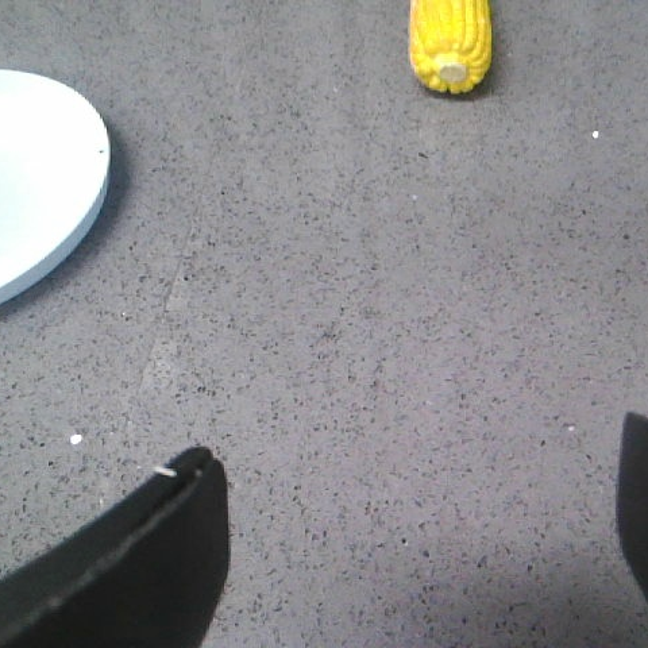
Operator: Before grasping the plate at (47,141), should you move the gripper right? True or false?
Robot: False
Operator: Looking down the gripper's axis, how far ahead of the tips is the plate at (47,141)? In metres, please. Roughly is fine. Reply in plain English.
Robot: Along the tool axis, the plate at (47,141) sits beyond the tool tip by 0.31 m.
